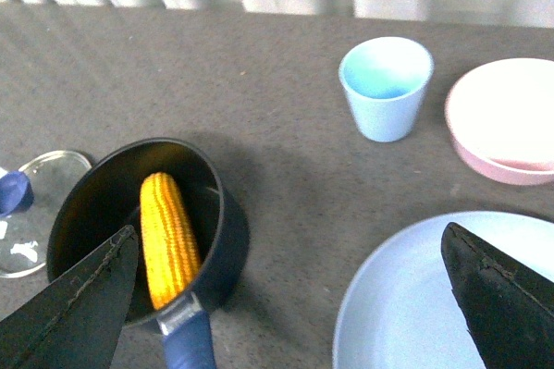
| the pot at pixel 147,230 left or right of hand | left |
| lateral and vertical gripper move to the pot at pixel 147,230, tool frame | left by 4.5 inches, down by 6.6 inches |
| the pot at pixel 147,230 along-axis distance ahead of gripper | 7.4 inches |
